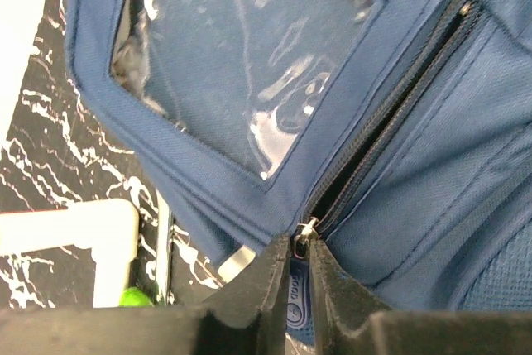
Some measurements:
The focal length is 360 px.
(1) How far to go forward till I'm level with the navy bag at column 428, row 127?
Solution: That'd be 0.8 cm.
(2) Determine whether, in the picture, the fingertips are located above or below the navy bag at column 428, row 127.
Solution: The fingertips appear below the navy bag at column 428, row 127 in the picture.
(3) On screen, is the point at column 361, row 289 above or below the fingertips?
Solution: In the photo, the point at column 361, row 289 is below the fingertips.
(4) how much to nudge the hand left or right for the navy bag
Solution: Approximately 4.2 cm to the right.
